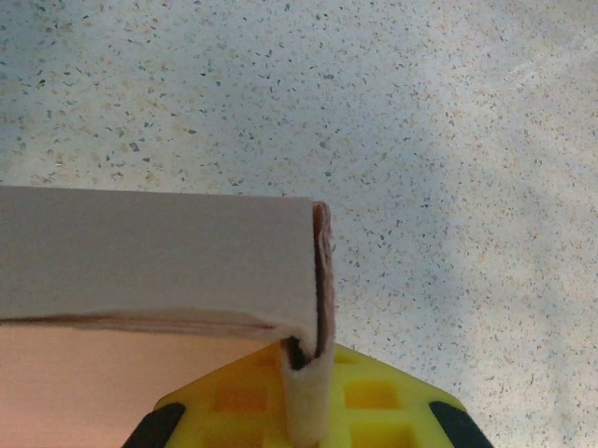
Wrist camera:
- camera to the box at 149,246 distance pls
Use millimetres. Answer in JSON.
- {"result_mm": 60}
- Looking at this photo, would you say the point at 261,243 is nearer to the camera than the point at 539,59? Answer in JSON.
- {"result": true}
- Say the depth of the point at 1,218. Use millimetres. Answer in JSON.
- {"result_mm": 65}
- Does the point at 539,82 lie beyond 420 millimeters of the camera? Answer in JSON.
- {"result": false}
- please estimate depth for the point at 505,59
Use millimetres. Answer in JSON.
- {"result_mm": 301}
- how far away is the point at 439,335 from the camera in this shot
Use millimetres. Answer in JSON.
- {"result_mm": 232}
